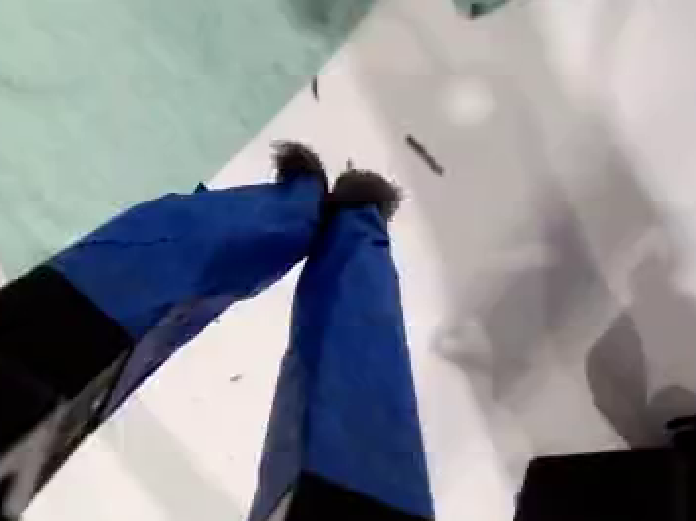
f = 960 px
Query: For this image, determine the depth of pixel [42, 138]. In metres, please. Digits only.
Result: 0.327
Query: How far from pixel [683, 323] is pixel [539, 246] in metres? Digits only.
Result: 0.042
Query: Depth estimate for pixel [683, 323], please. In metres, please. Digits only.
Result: 0.260
